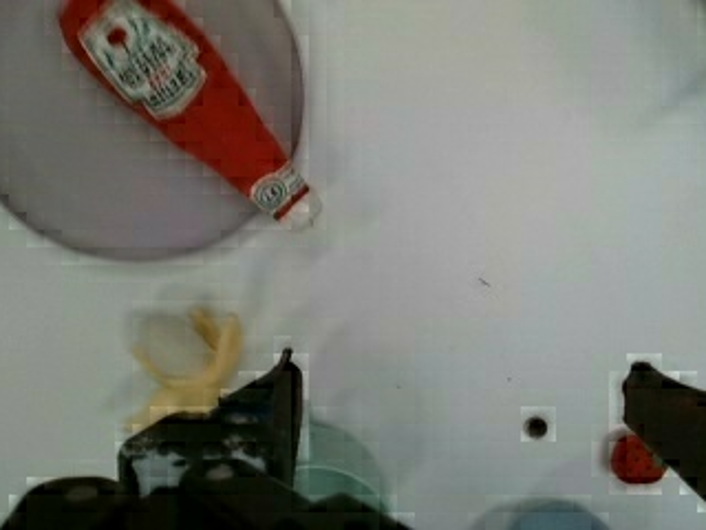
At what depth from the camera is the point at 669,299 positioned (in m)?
0.514

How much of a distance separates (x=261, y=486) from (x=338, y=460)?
1.327 feet

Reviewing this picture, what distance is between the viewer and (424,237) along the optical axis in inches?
20.37

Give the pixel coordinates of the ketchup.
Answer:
[182,93]

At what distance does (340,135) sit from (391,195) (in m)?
0.060

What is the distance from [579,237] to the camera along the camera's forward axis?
1.711ft

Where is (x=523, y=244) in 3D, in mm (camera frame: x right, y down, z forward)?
(129, -16, 521)

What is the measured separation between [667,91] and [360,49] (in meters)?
0.234

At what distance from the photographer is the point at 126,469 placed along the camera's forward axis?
0.104 metres

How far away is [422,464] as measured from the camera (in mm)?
499

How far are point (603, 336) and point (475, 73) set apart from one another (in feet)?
0.719

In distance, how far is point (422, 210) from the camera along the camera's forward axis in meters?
0.519

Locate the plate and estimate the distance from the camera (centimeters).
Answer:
[49,166], 47.3 centimeters

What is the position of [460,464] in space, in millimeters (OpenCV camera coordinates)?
(77, 145, 499)

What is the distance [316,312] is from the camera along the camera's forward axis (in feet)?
1.670

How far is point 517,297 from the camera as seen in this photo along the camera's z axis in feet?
1.693
